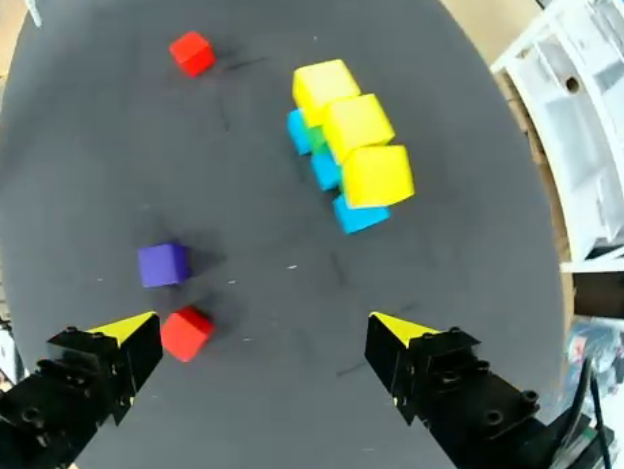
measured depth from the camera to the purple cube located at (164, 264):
7.4 inches
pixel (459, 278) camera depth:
9.5 inches
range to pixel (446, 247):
9.5 inches
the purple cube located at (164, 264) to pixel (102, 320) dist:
4.2 inches
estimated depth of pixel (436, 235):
9.5 inches
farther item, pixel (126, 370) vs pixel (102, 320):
pixel (102, 320)
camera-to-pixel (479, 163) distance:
10.0 inches
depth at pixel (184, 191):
8.8 inches
